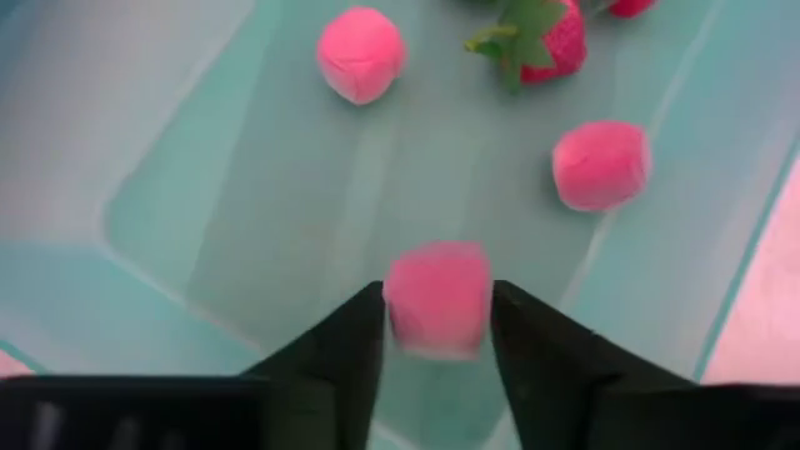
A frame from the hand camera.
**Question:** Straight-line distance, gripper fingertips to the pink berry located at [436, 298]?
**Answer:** My estimate: 5mm.

